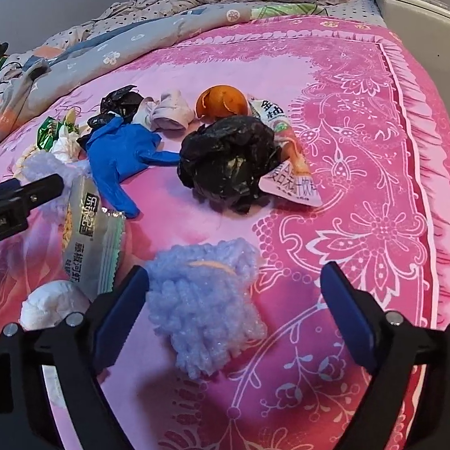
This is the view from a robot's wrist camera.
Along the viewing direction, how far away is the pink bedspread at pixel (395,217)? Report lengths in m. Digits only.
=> 0.145
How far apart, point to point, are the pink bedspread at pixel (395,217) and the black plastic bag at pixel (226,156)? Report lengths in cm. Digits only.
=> 12.1
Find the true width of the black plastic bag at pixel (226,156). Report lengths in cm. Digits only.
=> 5.3
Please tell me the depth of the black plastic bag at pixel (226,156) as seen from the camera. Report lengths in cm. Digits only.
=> 14.9
